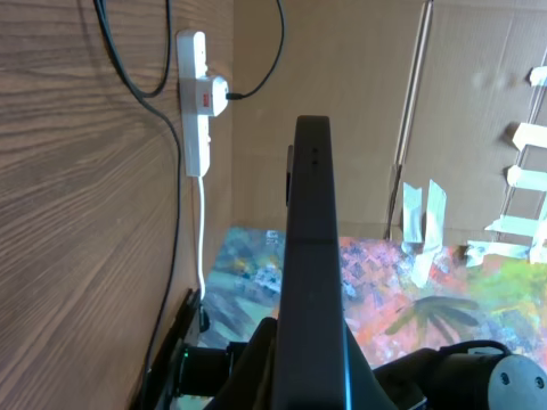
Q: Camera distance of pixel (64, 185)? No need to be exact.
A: 0.28 meters
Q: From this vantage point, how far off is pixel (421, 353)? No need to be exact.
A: 0.30 meters
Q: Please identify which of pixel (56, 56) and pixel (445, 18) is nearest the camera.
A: Pixel (56, 56)
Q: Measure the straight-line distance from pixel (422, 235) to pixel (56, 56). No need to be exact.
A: 1.00 meters
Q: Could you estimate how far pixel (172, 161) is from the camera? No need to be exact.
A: 0.52 meters
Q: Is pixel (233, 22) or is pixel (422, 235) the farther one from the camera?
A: Pixel (422, 235)
